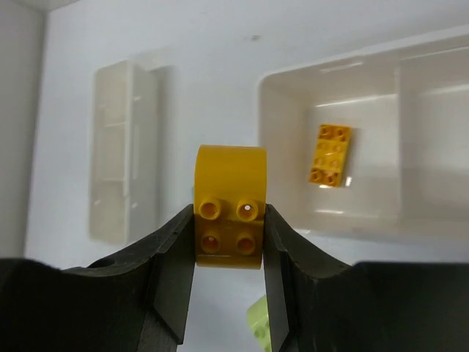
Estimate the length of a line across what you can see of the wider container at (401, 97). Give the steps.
Actual size ≈ 14.8 cm
Edge pixels: (363, 49), (363, 236)
Size in the image = 236 − 49 = 187 px
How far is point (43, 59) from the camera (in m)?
0.675
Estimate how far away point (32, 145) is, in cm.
68.0
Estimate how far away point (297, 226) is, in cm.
25.1
